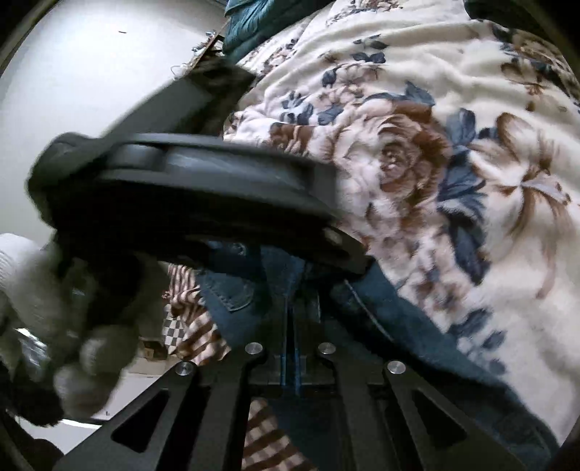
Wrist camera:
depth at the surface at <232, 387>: 6.0cm
